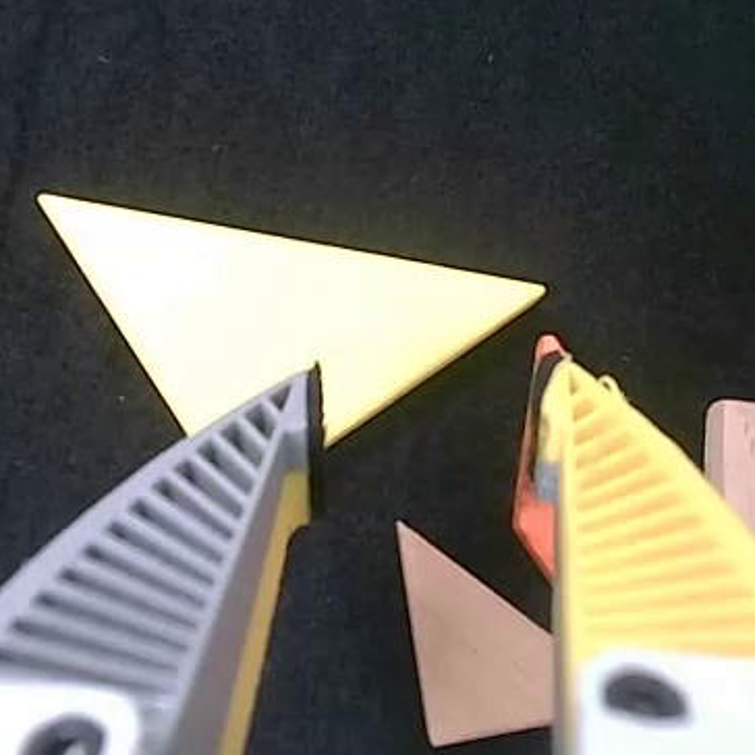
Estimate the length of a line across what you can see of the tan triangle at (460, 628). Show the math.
Real size ≈ 2.0 cm
Edge pixels: (412, 636), (525, 618)
Size in pixels = √((525 - 412)² + (636 - 618)²) = 114 px
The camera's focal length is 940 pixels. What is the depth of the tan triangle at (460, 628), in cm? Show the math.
Distance = focal length · real size / size in pixels = 940 · 2.0 / 114 = 16.5 cm
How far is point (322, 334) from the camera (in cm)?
17.7
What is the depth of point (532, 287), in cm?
18.3
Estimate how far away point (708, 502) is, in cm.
10.6
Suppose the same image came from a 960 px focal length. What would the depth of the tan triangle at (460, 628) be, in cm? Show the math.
Distance = focal length · real size / size in pixels = 960 · 2.0 / 114 = 16.8 cm
